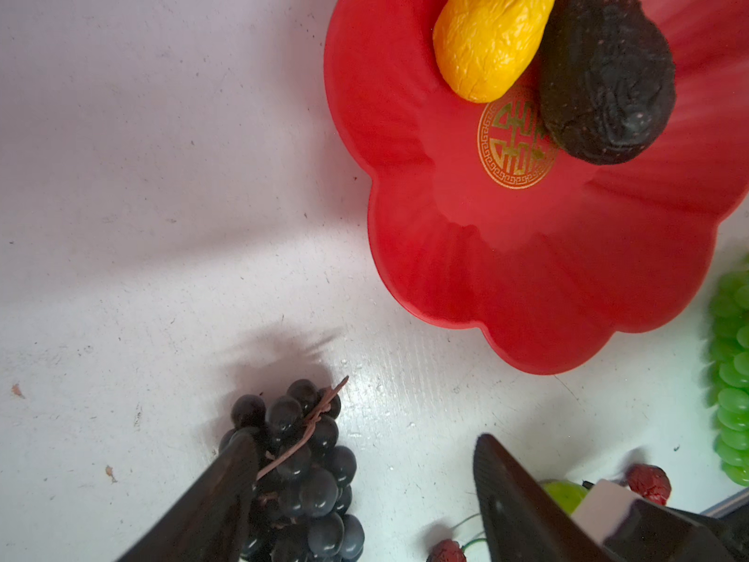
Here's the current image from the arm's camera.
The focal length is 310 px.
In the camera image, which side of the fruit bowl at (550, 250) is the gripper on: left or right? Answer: left
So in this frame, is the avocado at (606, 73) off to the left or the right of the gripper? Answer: right
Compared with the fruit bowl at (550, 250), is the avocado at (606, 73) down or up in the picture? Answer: up
